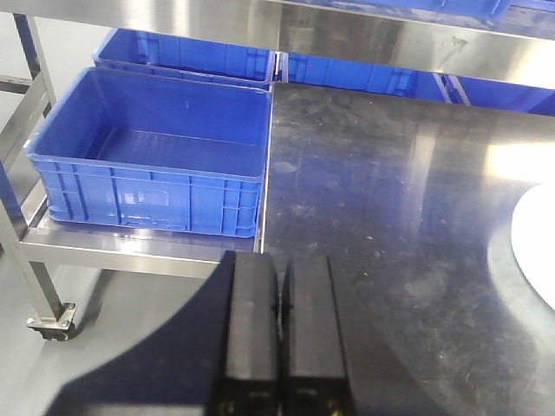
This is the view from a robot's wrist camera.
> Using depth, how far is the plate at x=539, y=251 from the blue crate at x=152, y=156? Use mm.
Close to 828 mm.
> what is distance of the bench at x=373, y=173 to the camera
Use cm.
I'd say 44.3 cm.
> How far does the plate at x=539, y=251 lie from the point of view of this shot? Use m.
It's 0.390 m away.
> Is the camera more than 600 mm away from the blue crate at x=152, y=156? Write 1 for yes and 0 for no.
1
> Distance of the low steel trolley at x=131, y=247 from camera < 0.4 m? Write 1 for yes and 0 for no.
0
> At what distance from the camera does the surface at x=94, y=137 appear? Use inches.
Approximately 39.9 in.
